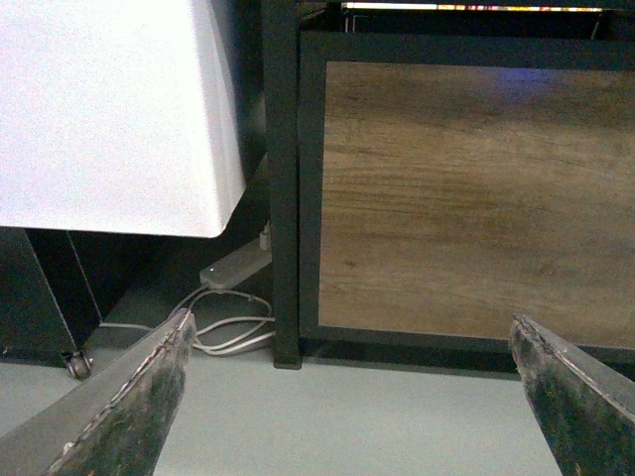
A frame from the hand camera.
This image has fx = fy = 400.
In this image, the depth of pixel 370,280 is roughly 57.3 centimeters.
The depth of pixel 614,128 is 42.5 centimeters.
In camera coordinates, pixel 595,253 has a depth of 51.0 centimeters.
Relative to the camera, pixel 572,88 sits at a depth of 40.9 centimeters.
